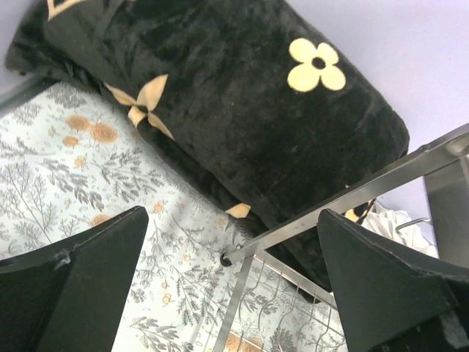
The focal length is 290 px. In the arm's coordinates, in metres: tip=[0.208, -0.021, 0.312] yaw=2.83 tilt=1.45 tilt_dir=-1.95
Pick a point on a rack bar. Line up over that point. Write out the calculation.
Rack bar: at (447, 149)
Where the gripper would land: (115, 300)
Gap right in the picture ≈ 0.150 m
Gap up in the picture ≈ 0.065 m
Picture right, in the arm's axes = (cos(yaw), sin(yaw)) = (cos(2.83), sin(2.83)) = (-0.952, 0.307)
Picture up, in the arm's axes = (-sin(yaw), cos(yaw)) = (-0.307, -0.952)
Move = gap right × picture right + gap up × picture up = 0.150 × (-0.952, 0.307) + 0.065 × (-0.307, -0.952) = (-0.163, -0.016) m
Goal = tip + move = (0.208, -0.021) + (-0.163, -0.016) = (0.045, -0.037) m
Length of the move = √((-0.163)² + (-0.016)²) = 0.164 m
Lined up before moving (within 0.02 m)? 0.164 ≥ 0.02, so no
